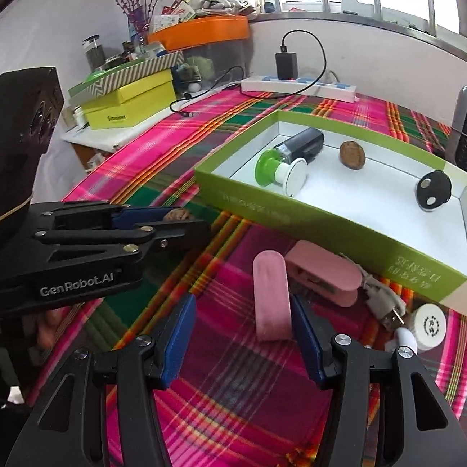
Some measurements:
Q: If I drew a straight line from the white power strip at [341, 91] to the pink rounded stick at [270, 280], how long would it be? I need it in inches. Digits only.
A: 16
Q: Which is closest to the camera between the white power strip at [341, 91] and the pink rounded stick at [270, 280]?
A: pink rounded stick
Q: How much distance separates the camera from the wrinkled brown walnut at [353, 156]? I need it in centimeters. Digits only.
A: 18
